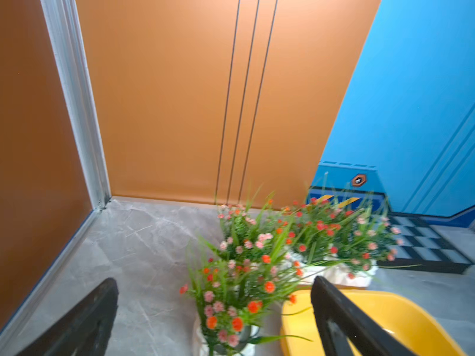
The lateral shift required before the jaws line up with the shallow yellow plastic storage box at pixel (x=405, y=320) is 32 cm to the right.
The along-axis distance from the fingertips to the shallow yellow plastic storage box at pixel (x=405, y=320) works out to 13 cm.
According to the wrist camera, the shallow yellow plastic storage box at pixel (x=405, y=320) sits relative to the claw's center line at 27 cm down.
